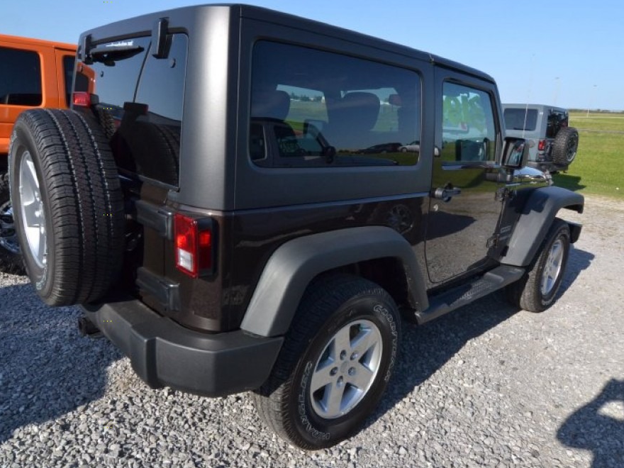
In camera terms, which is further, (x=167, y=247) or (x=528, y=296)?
(x=528, y=296)

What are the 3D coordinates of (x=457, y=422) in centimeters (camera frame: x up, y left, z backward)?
(-107, -82, -266)

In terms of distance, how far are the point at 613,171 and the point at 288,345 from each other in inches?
616

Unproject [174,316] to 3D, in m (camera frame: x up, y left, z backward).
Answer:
(-0.36, 0.60, -2.08)

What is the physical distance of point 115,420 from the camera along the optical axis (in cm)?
249

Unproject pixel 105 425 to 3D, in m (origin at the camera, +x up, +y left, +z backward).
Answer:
(-0.98, 1.06, -2.46)

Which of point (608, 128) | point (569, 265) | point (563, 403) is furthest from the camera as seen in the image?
point (608, 128)

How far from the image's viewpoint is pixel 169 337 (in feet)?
6.45

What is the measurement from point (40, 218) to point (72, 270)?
647mm

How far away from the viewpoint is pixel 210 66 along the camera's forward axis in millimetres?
1804

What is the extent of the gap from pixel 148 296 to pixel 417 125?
5.57ft

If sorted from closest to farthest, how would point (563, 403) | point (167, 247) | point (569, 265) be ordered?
point (167, 247)
point (563, 403)
point (569, 265)

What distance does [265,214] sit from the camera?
6.43 feet

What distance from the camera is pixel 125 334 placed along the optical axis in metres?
2.06

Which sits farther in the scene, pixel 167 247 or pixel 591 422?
pixel 591 422

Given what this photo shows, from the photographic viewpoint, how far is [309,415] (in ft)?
7.47

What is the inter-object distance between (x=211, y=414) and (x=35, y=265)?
120cm

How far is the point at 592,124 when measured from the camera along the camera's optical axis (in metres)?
30.9

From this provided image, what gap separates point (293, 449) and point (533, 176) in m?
2.94

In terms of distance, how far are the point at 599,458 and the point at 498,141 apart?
217 centimetres

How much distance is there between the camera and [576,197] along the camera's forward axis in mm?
4221

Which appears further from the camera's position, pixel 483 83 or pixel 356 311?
pixel 483 83

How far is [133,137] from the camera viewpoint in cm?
224
